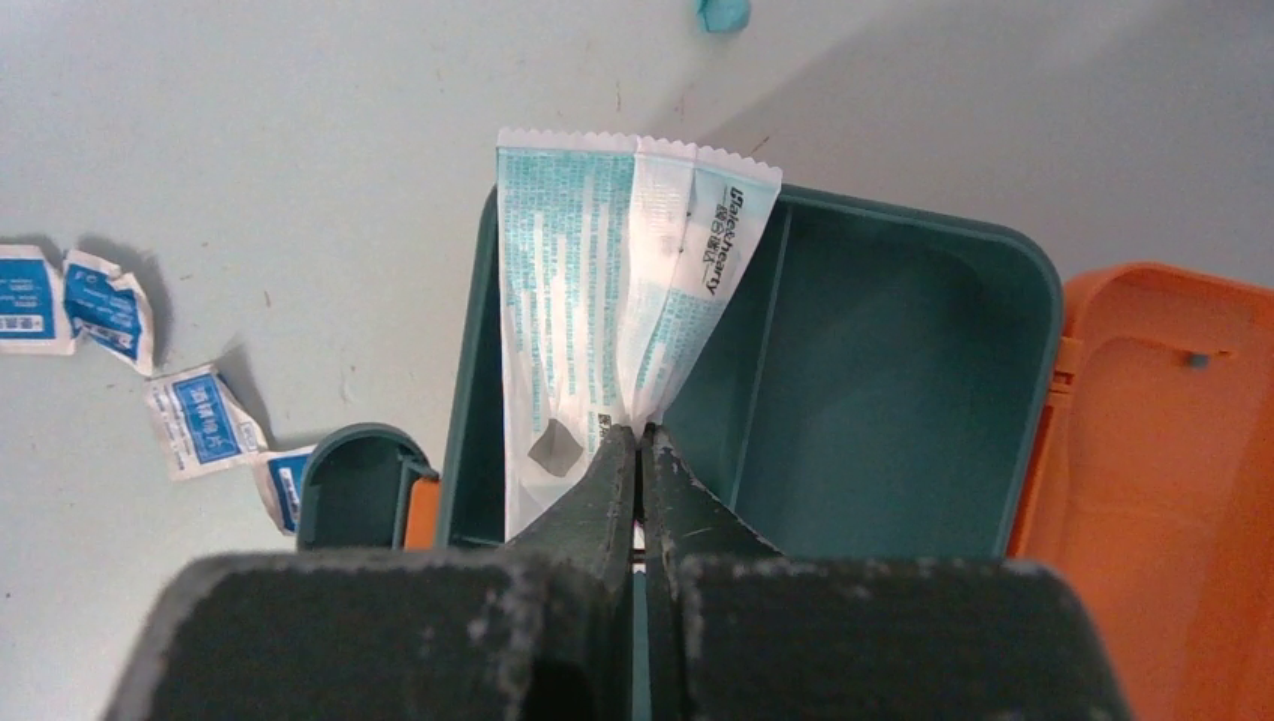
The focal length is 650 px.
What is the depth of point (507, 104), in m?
0.285
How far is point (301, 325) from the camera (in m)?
0.293
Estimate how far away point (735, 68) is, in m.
0.286
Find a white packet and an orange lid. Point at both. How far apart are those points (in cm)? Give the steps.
White packet: pixel (209, 434), depth ~ 29.6 cm
Orange lid: pixel (1148, 494), depth ~ 24.3 cm
Gap in the image plane ~ 39.3 cm
Depth gap = 29.6 - 24.3 = 5.3 cm
Straight-line distance = sqrt(gap in the image plane**2 + depth gap**2) = sqrt(39.3**2 + 5.3**2) = 39.7 cm
